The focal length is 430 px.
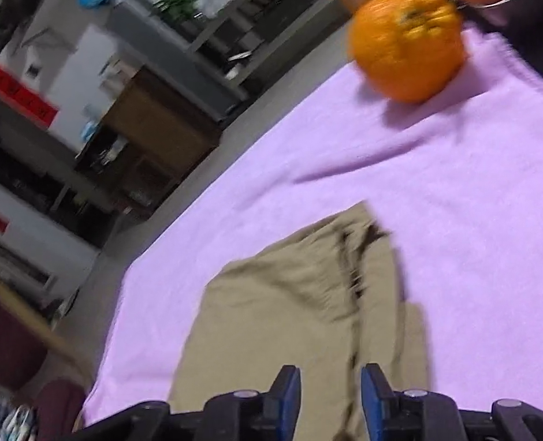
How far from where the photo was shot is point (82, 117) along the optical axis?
8.523 feet

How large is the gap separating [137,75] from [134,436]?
7.671 feet

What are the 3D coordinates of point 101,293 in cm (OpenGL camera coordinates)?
(-116.7, -46.2, -274.6)

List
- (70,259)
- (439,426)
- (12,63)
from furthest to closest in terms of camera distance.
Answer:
(70,259)
(12,63)
(439,426)

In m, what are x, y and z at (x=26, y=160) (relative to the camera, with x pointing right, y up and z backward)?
(-2.467, 0.660, -3.810)

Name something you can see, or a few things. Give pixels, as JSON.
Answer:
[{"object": "garment", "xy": [299, 313]}]

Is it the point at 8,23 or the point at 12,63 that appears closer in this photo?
the point at 8,23

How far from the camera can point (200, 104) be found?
234.0 centimetres

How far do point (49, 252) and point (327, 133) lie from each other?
3669 millimetres

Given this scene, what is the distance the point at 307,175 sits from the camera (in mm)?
380

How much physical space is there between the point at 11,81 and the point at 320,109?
283.4cm

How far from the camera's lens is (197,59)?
2.153m

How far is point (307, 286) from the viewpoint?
0.233 metres

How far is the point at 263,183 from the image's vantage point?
450 mm

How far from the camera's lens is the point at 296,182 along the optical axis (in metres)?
0.392

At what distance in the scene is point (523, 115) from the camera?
0.218 metres

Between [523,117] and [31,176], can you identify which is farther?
[31,176]

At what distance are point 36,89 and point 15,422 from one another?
8.409 ft
